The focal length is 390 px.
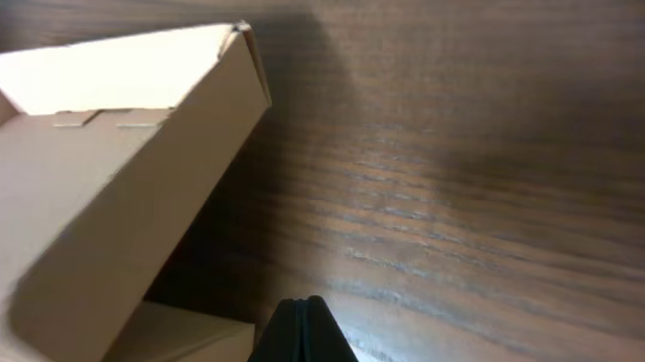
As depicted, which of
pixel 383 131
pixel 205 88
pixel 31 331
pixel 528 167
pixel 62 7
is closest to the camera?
pixel 31 331

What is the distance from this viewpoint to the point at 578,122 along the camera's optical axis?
15.5cm

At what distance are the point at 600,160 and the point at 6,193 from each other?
0.250 metres

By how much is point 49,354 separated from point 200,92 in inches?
3.54

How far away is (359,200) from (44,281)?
12.6 centimetres

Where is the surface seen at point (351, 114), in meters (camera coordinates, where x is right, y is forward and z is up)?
(0.014, 0.187, 0.032)

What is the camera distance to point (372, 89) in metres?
0.185

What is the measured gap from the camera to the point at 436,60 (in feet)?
0.581

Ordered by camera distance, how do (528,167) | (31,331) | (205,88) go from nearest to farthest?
1. (31,331)
2. (205,88)
3. (528,167)

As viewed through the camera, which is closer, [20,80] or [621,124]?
[621,124]

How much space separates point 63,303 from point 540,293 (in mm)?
160

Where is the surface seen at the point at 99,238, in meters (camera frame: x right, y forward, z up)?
(-0.060, 0.101, -0.016)

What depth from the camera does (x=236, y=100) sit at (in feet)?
0.520

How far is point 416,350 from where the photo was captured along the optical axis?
0.164 meters

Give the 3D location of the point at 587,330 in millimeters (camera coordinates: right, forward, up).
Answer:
(97, 146, -55)

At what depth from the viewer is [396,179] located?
17.6 centimetres

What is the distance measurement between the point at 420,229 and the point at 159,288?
0.146 metres

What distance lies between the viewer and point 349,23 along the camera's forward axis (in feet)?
0.636

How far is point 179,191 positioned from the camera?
0.130m

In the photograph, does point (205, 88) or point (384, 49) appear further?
point (384, 49)

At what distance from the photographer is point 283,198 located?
194 mm

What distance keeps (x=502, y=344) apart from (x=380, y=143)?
96 mm

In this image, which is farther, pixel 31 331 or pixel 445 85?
pixel 445 85
